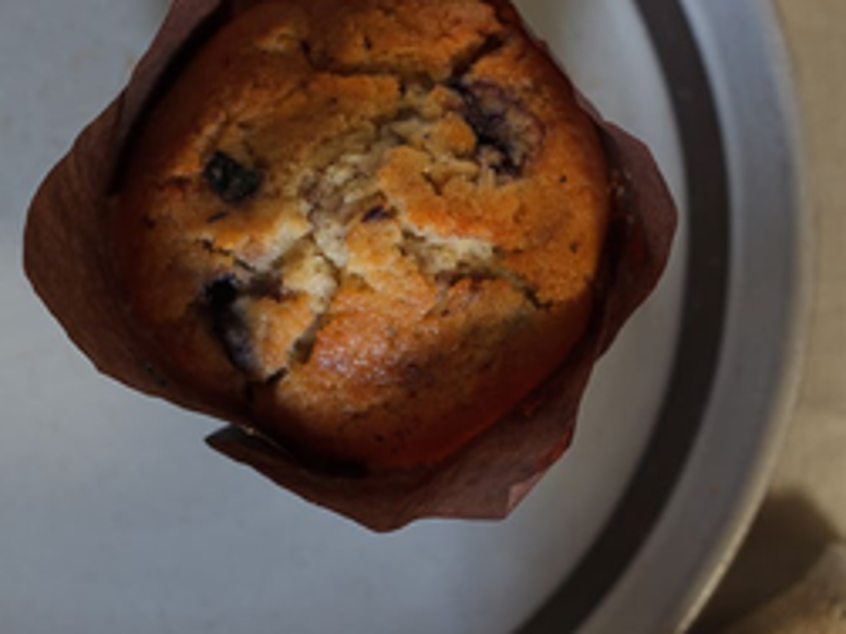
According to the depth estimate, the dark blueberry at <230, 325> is 13.3 inches from the camera.
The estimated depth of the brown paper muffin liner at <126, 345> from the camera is 13.4 inches.
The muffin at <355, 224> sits 13.1 inches from the camera.
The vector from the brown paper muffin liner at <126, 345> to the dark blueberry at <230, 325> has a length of 0.6 inches.
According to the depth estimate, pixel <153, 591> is 15.0 inches from the camera.
